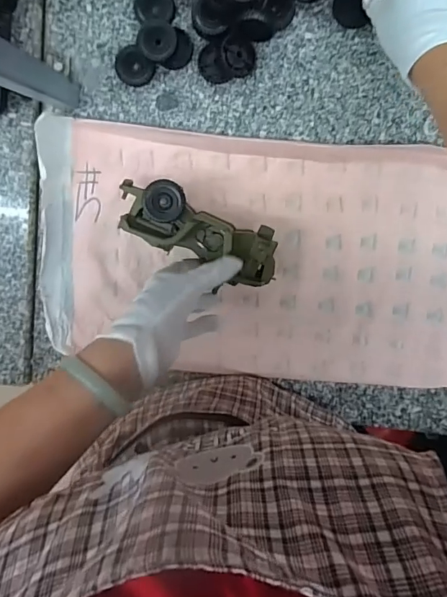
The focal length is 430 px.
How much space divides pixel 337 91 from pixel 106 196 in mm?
300

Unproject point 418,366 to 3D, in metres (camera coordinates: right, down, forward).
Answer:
(0.250, 0.085, 0.549)

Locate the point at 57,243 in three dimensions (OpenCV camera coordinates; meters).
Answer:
(-0.202, -0.069, 0.529)

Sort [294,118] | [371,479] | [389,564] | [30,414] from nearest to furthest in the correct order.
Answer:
1. [389,564]
2. [371,479]
3. [30,414]
4. [294,118]

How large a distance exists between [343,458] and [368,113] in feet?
1.307

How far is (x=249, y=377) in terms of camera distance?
540 mm

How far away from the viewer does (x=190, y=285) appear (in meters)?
0.382

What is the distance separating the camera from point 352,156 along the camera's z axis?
481 millimetres

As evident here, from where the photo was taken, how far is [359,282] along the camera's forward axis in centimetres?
52.4

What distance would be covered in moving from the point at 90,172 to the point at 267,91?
0.754 feet

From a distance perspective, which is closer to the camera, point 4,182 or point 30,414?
point 30,414

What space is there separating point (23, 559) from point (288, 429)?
0.477ft

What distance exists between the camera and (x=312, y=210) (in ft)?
1.644

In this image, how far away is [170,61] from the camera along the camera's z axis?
464mm

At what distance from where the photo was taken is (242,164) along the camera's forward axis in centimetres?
49.3

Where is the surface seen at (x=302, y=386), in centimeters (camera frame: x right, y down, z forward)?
(10.4, 11.1, 56.8)

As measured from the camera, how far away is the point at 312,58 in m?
0.458

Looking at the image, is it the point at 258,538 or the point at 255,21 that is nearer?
the point at 258,538

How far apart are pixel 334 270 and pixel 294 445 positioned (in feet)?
1.042

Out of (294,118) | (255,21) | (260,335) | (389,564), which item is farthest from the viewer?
(260,335)

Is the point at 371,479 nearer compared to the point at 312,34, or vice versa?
the point at 371,479

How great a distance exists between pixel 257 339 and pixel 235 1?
0.386 meters

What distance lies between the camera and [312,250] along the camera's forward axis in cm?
51.4
